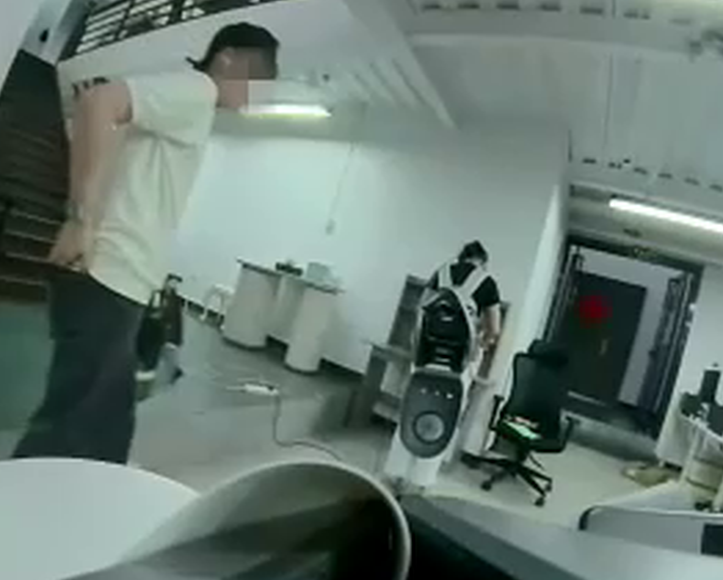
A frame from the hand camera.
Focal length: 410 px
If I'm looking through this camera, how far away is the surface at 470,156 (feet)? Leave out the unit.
11.2

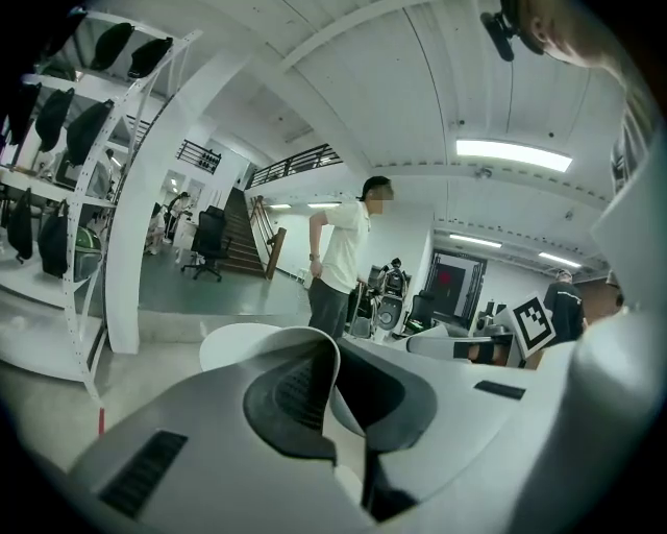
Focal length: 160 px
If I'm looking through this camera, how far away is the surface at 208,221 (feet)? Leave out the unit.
7.2

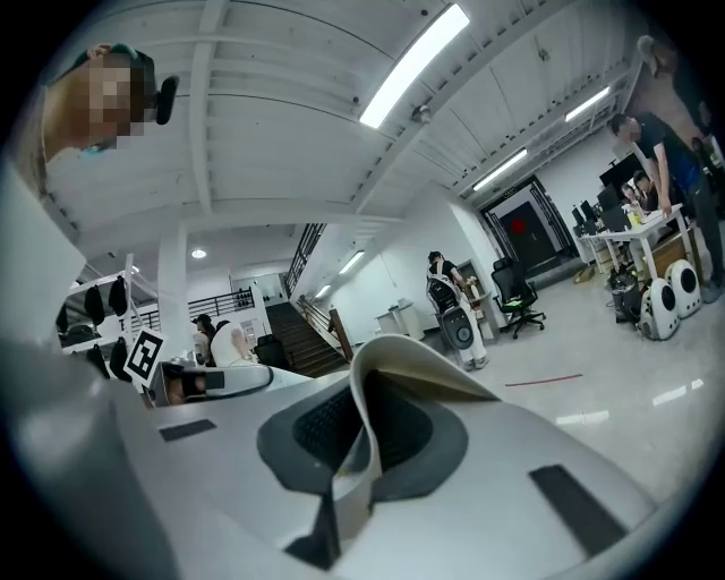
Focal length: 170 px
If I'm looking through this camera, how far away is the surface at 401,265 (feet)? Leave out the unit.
12.1

